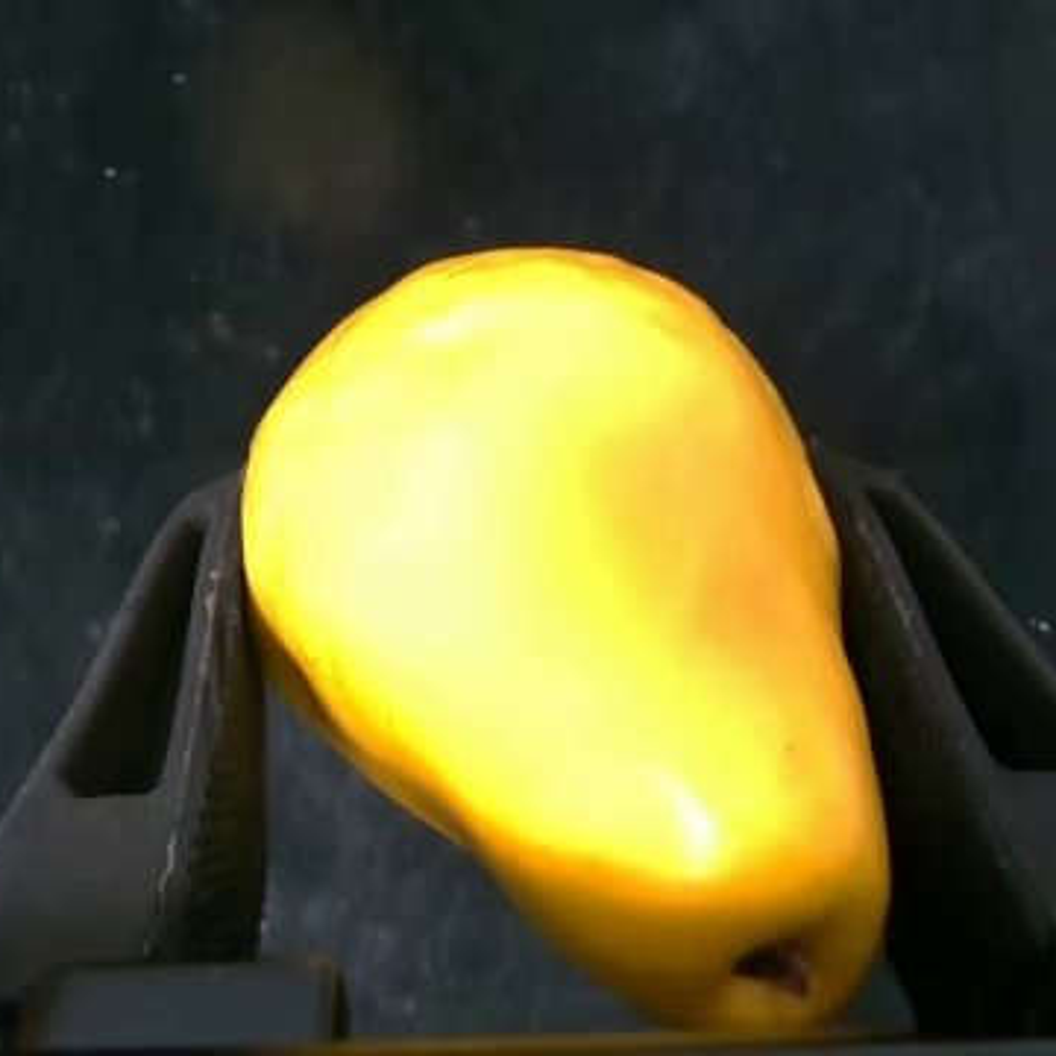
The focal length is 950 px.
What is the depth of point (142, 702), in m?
0.095
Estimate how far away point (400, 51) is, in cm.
16.2
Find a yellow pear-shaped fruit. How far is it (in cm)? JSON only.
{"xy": [541, 544], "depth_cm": 8.2}
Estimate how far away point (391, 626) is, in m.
0.088
